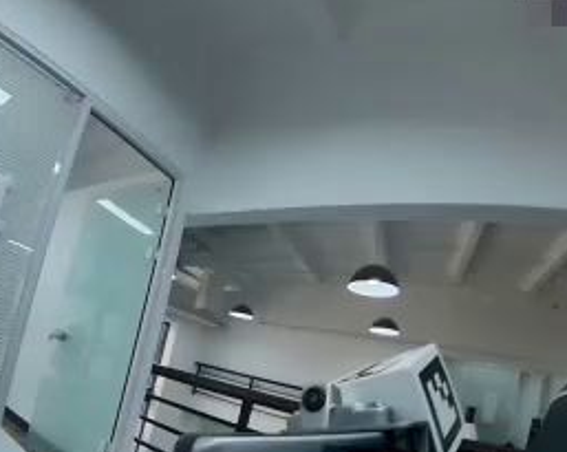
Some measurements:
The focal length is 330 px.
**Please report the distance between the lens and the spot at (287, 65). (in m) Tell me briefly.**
3.09 m or so.

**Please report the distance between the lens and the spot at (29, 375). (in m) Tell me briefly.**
1.72 m or so.

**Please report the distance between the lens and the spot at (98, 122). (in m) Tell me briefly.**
1.88 m or so.

